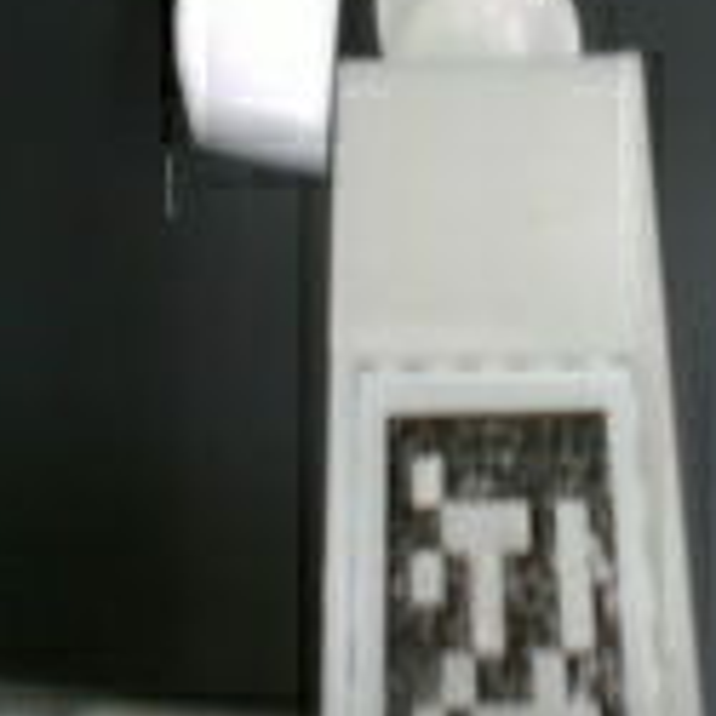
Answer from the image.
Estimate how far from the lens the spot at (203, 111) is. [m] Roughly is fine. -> Depth: 0.18 m.
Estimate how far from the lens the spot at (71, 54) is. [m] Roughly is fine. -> Depth: 0.21 m.
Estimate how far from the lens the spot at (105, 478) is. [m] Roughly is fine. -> Depth: 0.20 m.
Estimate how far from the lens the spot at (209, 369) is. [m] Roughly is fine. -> Depth: 0.20 m.
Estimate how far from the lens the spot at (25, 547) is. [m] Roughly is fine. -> Depth: 0.20 m.
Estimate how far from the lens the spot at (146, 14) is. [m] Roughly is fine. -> Depth: 0.21 m.
